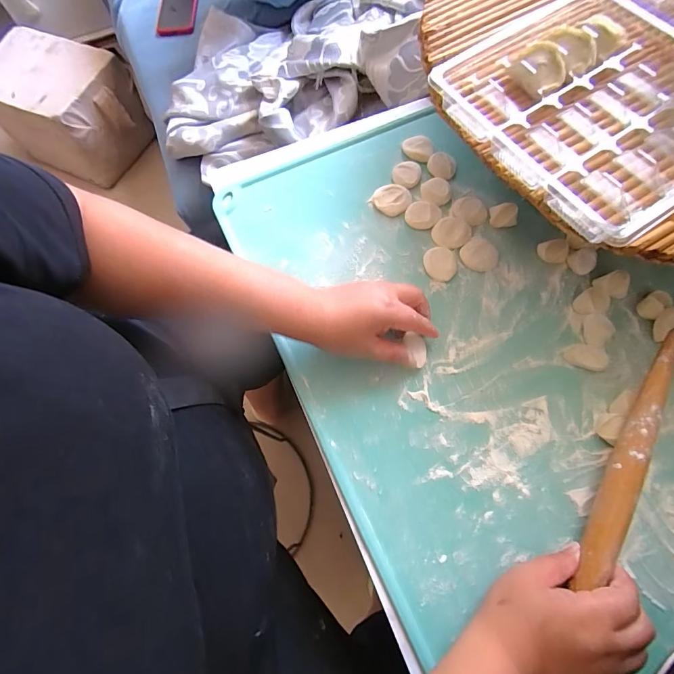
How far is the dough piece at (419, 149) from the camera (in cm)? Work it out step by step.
Endpoints: (401, 148), (433, 148)
Physical size ≈ 4.1 cm
Size in the image = 433 - 401 = 32 px
Focal length ≈ 390 px
Depth = focal length × physical size / size in the image = 390 × 4.1 / 32 = 50.0 cm
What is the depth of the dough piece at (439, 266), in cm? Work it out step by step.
Endpoints: (439, 246), (440, 282)
Physical size ≈ 3.9 cm
Size in the image = √((440 - 439)² + (282 - 246)²) = 36 px
Depth = focal length × physical size / size in the image = 390 × 3.9 / 36 = 42.2 cm
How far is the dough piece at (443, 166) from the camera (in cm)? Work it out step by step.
Endpoints: (441, 151), (441, 178)
Physical size ≈ 3.3 cm
Size in the image = 178 - 151 = 27 px
Depth = focal length × physical size / size in the image = 390 × 3.3 / 27 = 47.7 cm
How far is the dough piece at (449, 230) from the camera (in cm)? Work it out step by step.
Endpoints: (430, 232), (472, 232)
Physical size ≈ 4.7 cm
Size in the image = 472 - 430 = 42 px
Depth = focal length × physical size / size in the image = 390 × 4.7 / 42 = 43.6 cm
